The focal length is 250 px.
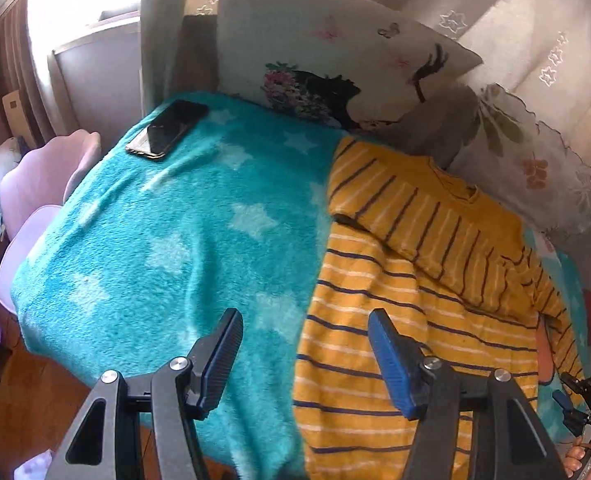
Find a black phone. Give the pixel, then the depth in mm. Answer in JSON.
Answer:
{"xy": [167, 130], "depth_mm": 341}

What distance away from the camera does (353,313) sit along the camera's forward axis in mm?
227

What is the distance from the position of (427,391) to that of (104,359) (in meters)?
0.265

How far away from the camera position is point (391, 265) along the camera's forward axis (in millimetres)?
272

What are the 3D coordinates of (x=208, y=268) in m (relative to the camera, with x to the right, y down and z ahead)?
(-0.087, 0.028, 0.241)

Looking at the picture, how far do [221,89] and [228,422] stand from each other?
0.514m

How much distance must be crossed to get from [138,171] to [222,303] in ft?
0.737

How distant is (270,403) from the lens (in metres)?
0.188

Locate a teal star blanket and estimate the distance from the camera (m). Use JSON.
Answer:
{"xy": [165, 239], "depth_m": 0.254}

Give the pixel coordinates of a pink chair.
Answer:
[41, 185]

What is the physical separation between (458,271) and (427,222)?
0.078 metres

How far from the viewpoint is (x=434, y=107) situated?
1.199ft

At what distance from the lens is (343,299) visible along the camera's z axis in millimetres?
243

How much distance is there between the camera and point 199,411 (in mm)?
59

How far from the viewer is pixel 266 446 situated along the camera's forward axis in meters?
0.164

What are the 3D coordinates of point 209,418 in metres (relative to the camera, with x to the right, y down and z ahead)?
(-0.077, 0.154, 0.171)

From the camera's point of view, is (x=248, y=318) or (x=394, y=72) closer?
(x=248, y=318)

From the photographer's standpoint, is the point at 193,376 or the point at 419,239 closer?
the point at 193,376

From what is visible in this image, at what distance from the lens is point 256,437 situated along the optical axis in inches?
6.59

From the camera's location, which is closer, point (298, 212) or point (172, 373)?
point (172, 373)
